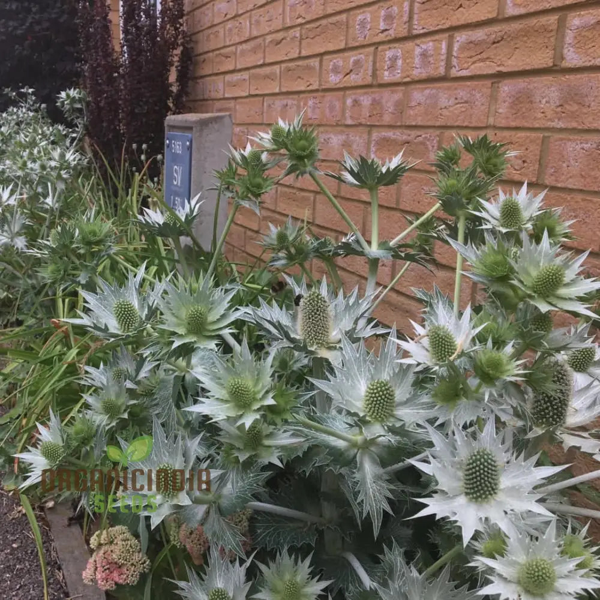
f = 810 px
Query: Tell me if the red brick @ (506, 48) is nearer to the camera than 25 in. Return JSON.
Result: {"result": false}
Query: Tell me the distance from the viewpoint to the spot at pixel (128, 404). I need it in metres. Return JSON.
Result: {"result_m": 1.031}
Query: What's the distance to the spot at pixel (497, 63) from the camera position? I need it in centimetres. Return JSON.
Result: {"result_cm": 123.2}
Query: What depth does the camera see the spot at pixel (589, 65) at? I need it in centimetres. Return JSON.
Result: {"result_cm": 110.2}
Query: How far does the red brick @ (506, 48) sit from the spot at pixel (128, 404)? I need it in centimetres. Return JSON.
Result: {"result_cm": 76.0}
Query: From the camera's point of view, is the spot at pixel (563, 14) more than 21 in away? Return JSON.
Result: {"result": true}
